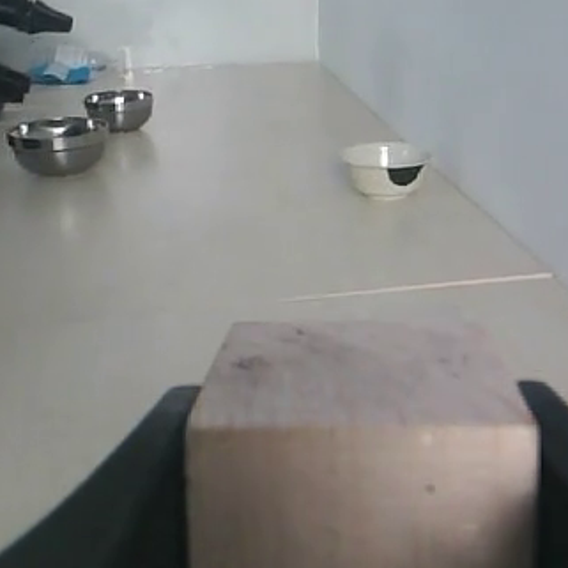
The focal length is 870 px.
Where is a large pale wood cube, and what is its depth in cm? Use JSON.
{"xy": [363, 453], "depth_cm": 9.2}
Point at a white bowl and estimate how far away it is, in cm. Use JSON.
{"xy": [388, 170], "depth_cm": 112.1}
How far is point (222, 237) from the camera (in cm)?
102.4
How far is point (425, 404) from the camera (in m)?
0.098
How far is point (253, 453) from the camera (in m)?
0.093
